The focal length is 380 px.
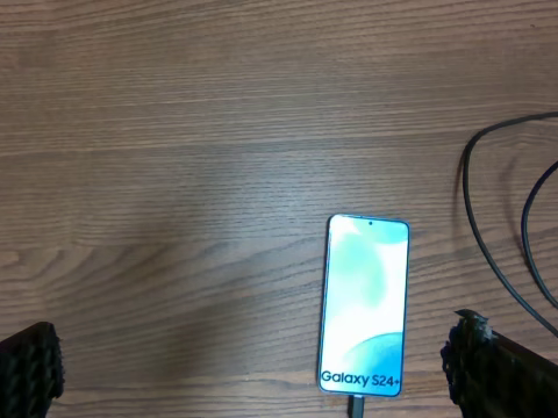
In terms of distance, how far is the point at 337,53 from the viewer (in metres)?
0.38

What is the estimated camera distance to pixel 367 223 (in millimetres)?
357

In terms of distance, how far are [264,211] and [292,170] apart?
48 mm

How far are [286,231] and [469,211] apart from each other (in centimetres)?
17.0

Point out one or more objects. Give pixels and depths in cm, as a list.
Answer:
- phone (364, 308): 34.9 cm

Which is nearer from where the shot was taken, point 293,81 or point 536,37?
point 293,81

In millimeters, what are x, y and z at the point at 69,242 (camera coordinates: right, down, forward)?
(-191, 30, 325)

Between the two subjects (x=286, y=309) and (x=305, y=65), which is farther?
(x=305, y=65)

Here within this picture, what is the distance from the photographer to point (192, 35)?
0.36 m

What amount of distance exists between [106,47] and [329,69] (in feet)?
0.72

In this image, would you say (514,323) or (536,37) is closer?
(514,323)

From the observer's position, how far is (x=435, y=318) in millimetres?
366

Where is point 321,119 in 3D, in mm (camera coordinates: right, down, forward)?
(40, -87, 372)

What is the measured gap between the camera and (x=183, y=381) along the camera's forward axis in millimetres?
327

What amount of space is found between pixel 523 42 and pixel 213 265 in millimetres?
390

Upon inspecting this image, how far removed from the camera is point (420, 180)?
379mm

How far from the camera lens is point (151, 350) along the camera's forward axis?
32.6 cm

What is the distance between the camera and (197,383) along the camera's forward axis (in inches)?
12.95
